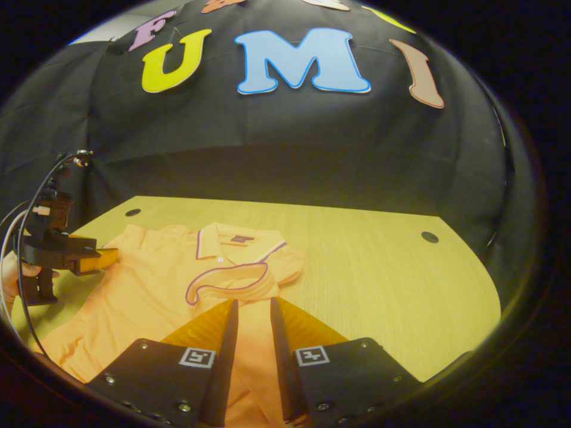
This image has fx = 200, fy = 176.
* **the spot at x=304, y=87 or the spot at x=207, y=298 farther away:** the spot at x=304, y=87
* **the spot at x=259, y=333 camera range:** 174 millimeters
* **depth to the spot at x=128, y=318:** 145 millimeters
